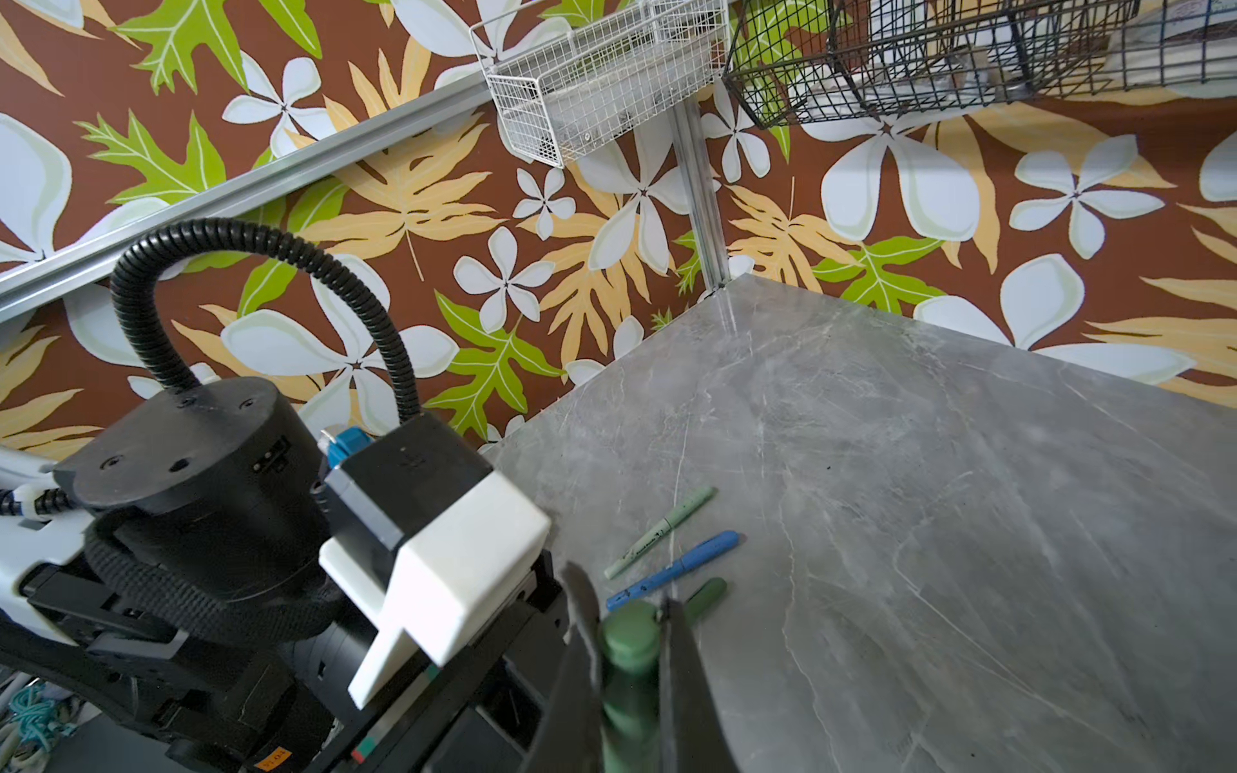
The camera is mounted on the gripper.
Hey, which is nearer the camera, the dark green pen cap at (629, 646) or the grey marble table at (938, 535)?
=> The dark green pen cap
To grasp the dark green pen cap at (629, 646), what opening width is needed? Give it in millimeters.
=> 10 millimeters
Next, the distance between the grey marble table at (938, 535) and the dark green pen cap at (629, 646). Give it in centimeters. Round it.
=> 40 centimeters
